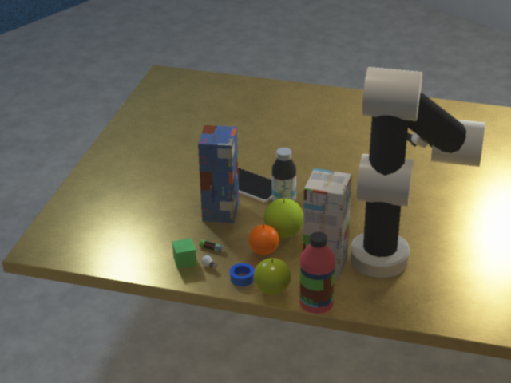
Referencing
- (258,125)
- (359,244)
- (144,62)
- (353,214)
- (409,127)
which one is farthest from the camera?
(144,62)

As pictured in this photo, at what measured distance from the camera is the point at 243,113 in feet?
7.97

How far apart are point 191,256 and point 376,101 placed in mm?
481

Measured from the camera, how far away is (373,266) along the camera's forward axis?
189.3 cm

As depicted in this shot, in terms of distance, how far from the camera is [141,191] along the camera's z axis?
7.082 ft

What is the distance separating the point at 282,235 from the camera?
6.530ft

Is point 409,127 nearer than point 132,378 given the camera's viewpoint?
Yes

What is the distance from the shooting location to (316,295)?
180.4cm

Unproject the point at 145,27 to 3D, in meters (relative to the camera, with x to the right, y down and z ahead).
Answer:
(-0.471, -0.704, 4.294)

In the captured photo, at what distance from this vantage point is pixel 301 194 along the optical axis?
2144 mm

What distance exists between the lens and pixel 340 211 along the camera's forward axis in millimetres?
1818

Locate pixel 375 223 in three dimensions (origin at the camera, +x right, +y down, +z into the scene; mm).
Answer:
(224, 60, 1867)

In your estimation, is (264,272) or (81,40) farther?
(81,40)

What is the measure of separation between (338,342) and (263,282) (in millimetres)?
891

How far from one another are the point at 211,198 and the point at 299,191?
220 mm

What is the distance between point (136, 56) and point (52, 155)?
777 mm

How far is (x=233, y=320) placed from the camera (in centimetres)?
274.9
